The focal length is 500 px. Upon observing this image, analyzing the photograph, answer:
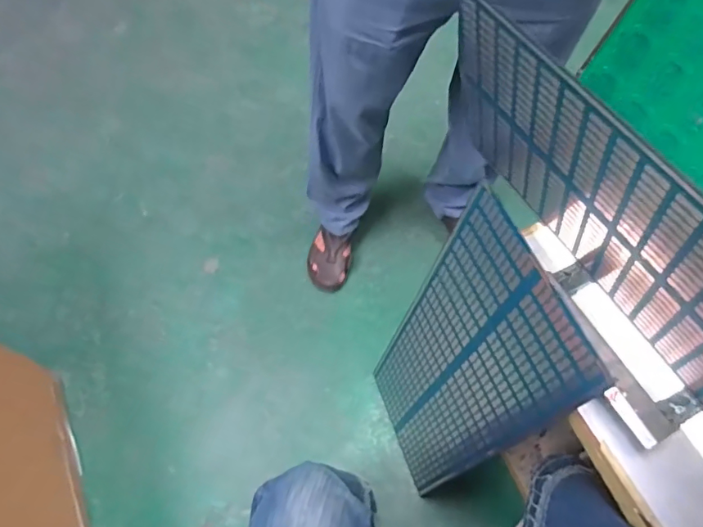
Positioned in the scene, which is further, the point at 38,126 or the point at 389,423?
the point at 38,126

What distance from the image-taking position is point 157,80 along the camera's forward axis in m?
1.446

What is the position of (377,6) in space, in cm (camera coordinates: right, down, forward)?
(3.2, -31.7, 62.4)

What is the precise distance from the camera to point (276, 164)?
133.3cm

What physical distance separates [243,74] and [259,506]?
121.0cm

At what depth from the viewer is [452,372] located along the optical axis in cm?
72.3

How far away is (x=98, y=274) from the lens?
45.31 inches

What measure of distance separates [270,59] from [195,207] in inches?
19.56

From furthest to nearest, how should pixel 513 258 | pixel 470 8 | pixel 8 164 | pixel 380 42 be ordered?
pixel 8 164 > pixel 380 42 > pixel 513 258 > pixel 470 8

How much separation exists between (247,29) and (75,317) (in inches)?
37.44

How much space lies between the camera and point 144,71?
145.8 centimetres

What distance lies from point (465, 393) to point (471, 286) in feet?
0.552

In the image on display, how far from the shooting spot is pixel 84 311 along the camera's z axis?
1.112 m

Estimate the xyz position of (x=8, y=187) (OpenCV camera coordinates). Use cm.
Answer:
(-88.9, -19.6, 130.8)

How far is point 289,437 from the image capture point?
0.991 m

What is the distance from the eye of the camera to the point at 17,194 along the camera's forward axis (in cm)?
129.2

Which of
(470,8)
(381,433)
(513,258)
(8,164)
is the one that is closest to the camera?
(470,8)

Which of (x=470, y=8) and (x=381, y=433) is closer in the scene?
(x=470, y=8)

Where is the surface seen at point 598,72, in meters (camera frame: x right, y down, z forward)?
(0.271, -0.209, 0.552)

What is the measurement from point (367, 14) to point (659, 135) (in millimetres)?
367

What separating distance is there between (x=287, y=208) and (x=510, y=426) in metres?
0.793

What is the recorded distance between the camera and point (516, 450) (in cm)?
83.7

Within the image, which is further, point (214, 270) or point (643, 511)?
point (214, 270)
